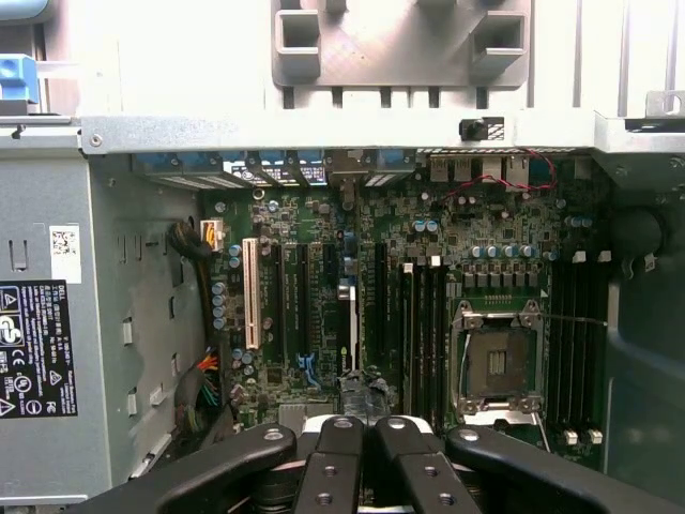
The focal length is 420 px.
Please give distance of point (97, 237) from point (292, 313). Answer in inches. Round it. around 7 inches
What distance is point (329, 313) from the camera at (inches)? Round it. around 13 inches
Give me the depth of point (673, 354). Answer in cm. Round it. around 28 centimetres
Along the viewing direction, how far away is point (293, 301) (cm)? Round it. around 34 centimetres
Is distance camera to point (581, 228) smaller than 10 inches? no
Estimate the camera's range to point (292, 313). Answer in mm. around 339 millimetres
